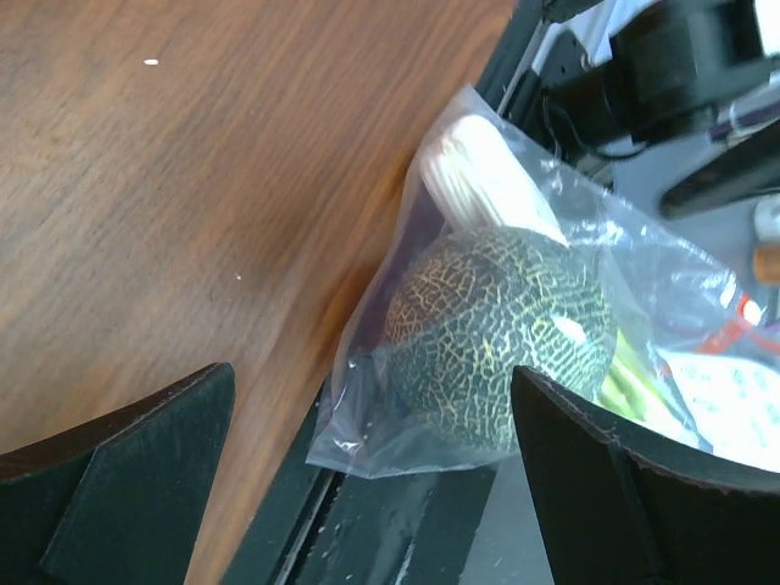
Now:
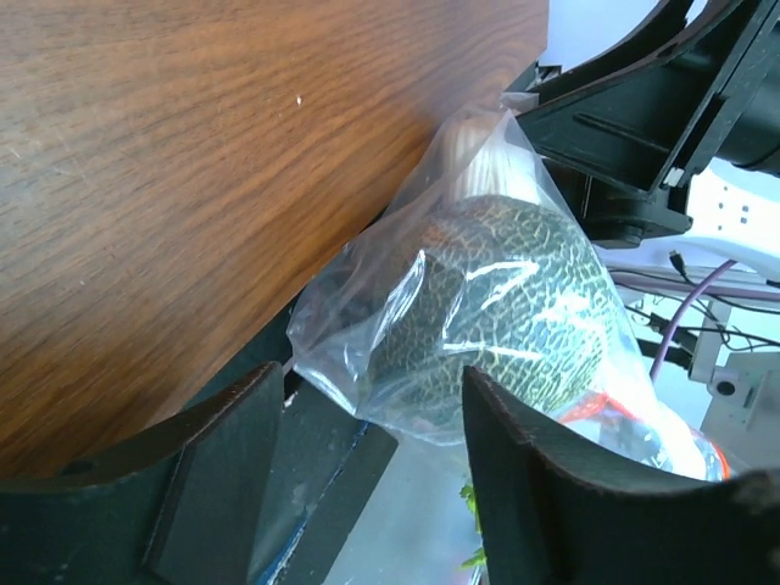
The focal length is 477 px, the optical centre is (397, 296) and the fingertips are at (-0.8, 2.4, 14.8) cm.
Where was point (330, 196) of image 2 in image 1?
[310, 311]
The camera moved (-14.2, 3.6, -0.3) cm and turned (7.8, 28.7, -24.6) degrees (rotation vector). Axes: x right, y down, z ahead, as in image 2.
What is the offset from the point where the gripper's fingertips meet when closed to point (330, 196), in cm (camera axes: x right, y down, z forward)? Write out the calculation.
Same point in image 1: (310, 311)
Lens distortion: small
With the camera's turn undone = (310, 311) rotated by (-7.8, -28.7, 24.6) degrees = (3, 279)
Parallax in x = 3 − 330 = -327 px
Pixels from centre = 3 − 397 = -394 px
Depth = (focal length × move right − pixels from centre × move ahead) / parallax = (477 × (-14.2) − (-394) × (-0.3)) / (-327) = (-6773.4 − 118.2) / (-327) = -6891.6 / (-327) = 21.1 cm
Right of the camera = (x − centre x) × depth / focal length = (330 − 397) × 21.1 / 477 = -3.0 cm
Down from the camera = (y − centre y) × depth / focal length = (196 − 296) × 21.1 / 477 = -4.4 cm
From the fingertips = (right, down, depth) − fingertips = (-3.0, -4.4, 21.1) − (-0.8, 2.4, 14.8) = (-2.2, -6.8, 6.3) cm
Between the fingers? no
